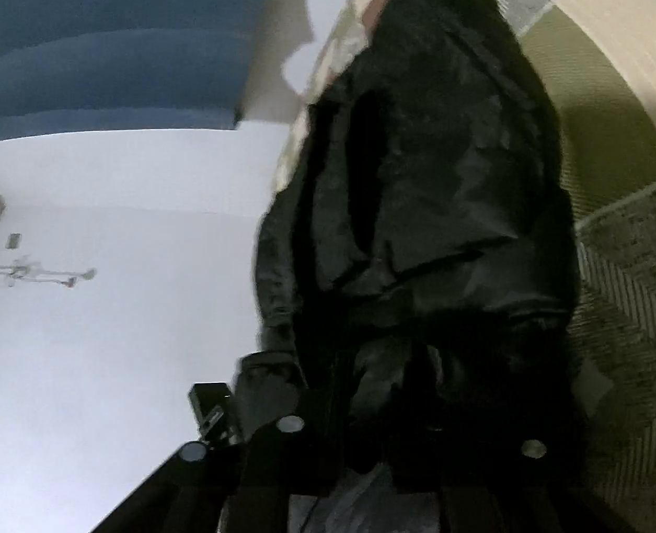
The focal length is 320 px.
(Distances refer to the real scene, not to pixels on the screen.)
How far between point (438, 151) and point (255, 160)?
995mm

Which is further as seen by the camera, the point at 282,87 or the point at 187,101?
the point at 282,87

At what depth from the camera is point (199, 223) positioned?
1.310 metres

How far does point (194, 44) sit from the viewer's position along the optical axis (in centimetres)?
51.4

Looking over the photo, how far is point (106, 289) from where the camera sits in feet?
3.610

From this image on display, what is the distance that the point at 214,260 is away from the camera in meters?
1.279

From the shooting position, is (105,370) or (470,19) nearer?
(470,19)

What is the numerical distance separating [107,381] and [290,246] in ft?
3.996

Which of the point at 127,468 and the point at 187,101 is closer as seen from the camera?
the point at 187,101

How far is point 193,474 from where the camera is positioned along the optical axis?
0.196 feet

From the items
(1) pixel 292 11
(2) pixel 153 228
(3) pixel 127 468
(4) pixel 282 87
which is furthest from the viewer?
(2) pixel 153 228

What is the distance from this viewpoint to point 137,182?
1.089 meters

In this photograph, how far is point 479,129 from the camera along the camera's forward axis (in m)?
0.114

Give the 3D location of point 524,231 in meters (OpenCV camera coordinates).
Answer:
(0.072, -0.014, 0.103)

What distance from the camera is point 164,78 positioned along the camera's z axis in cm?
56.6

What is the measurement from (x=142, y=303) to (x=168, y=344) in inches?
7.80

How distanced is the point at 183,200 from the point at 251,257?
0.384 m

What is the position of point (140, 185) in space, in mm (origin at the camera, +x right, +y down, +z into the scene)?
(-764, -331, 1110)

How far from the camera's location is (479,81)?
110 mm

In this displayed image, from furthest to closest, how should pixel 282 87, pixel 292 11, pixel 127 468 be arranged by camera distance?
pixel 127 468 > pixel 282 87 > pixel 292 11

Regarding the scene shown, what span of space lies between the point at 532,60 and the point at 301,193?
0.205 meters

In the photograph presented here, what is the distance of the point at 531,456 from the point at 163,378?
128.4 cm

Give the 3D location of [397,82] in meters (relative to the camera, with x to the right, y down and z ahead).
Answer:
(0.038, -0.110, 0.166)
